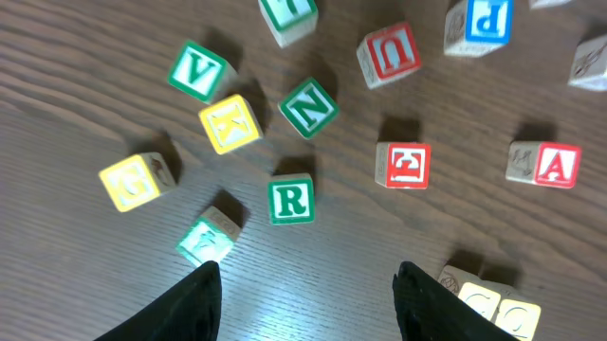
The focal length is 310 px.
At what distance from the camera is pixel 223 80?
20.2 centimetres

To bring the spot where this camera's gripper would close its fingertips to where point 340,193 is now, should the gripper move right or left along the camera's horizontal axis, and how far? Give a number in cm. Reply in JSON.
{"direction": "right", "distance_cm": 2.8}

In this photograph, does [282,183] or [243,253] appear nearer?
[282,183]

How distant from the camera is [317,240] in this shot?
0.239 m

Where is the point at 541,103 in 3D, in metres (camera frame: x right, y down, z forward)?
(0.181, -0.052, 0.235)

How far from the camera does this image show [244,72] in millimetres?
225

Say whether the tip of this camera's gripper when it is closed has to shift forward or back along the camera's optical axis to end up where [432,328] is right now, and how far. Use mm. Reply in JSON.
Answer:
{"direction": "back", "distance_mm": 26}

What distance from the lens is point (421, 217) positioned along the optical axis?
0.240 metres

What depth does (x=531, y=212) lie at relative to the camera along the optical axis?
0.243 meters

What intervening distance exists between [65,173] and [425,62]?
0.281 metres

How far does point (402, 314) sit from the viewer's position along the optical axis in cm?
8.9

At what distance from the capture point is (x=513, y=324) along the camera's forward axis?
219mm

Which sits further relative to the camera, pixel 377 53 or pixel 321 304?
pixel 321 304

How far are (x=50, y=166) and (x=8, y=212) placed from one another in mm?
48

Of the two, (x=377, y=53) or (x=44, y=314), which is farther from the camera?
(x=44, y=314)

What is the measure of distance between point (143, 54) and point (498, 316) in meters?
0.318

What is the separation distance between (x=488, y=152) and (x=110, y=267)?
0.305m

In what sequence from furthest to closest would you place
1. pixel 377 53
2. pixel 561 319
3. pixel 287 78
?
pixel 561 319
pixel 287 78
pixel 377 53

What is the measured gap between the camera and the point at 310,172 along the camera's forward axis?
23.4 centimetres

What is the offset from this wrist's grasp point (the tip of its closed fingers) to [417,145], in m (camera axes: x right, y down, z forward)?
(0.075, -0.050, 0.108)

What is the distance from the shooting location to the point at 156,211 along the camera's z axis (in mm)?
233

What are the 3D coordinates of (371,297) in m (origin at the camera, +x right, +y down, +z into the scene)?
(0.052, 0.102, 0.245)

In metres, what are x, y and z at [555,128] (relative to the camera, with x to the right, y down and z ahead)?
(0.194, -0.033, 0.237)

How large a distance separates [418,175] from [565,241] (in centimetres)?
15.0

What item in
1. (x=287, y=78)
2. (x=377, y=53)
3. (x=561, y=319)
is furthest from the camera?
(x=561, y=319)

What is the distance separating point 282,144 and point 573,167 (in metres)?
0.203

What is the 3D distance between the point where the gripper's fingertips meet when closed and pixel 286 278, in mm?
155
